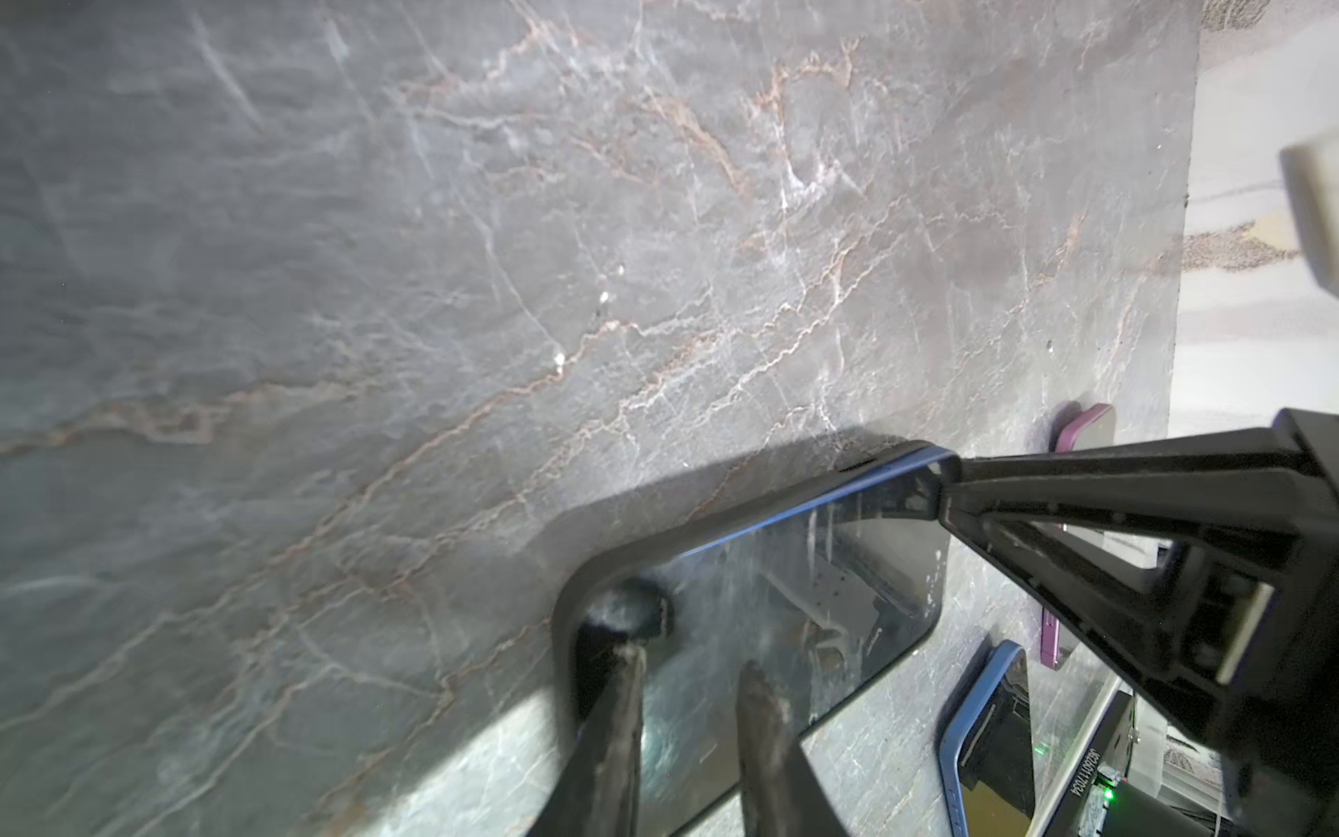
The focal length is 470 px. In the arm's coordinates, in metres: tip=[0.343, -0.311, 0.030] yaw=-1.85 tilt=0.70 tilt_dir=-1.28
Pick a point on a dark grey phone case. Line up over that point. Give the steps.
Dark grey phone case: pixel (564, 614)
Where the gripper would land: (650, 654)
Gap right in the picture ~ -0.018 m
Gap up in the picture ~ 0.012 m
Picture right, in the arm's axes = (cos(yaw), sin(yaw)) = (cos(-1.85), sin(-1.85)) = (-0.276, -0.961)
Picture up, in the arm's axes = (-sin(yaw), cos(yaw)) = (0.961, -0.276)
Move = gap right * picture right + gap up * picture up = -0.018 * (-0.276, -0.961) + 0.012 * (0.961, -0.276) = (0.017, 0.014) m
Goal = tip + move = (0.343, -0.311) + (0.017, 0.014) = (0.360, -0.297) m
Length of the move = sqrt(0.017**2 + 0.014**2) = 0.022 m
Lined up before the move (within 0.02 m)? 0.022 >= 0.02, so no
